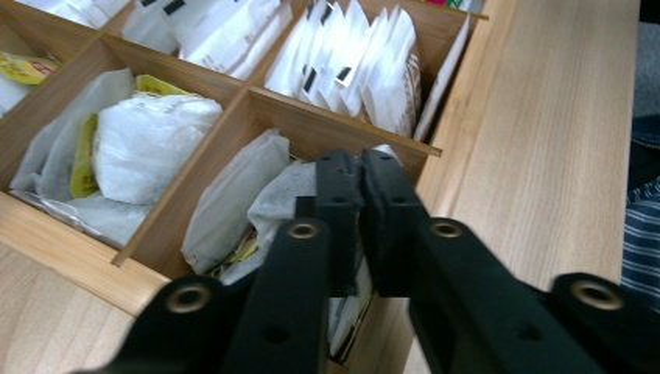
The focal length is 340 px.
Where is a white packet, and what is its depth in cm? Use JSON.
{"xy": [218, 225], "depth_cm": 11.9}
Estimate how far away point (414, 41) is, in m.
0.146
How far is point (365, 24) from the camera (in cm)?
14.2
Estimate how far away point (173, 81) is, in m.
0.132
